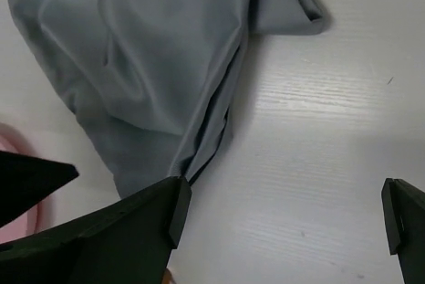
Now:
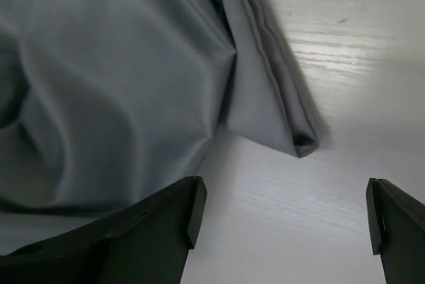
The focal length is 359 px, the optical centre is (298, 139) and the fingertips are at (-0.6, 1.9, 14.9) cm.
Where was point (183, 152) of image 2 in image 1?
[224, 40]
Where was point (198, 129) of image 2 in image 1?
[233, 24]
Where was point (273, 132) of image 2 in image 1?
[291, 12]
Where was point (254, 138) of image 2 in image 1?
[277, 29]
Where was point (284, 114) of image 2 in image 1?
[297, 1]
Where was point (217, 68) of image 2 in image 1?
out of view
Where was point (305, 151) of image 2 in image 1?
[317, 21]
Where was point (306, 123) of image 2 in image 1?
[314, 5]
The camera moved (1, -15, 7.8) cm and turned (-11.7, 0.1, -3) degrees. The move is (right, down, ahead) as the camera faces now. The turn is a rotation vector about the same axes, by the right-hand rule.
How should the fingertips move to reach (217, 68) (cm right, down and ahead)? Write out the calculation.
In image 1: out of view, so can't triangulate
Depth ≈ 21.1 cm
Right of the camera = (x - centre x) × depth / focal length = (217 - 298) × 21.1 / 359 = -4.8 cm
Down from the camera = (y - centre y) × depth / focal length = (68 - 139) × 21.1 / 359 = -4.2 cm
From the fingertips = (right, down, depth) - fingertips = (-4.8, -4.2, 21.1) - (-0.6, 1.9, 14.9) = (-4.2, -6.1, 6.2) cm
Between the fingers? no
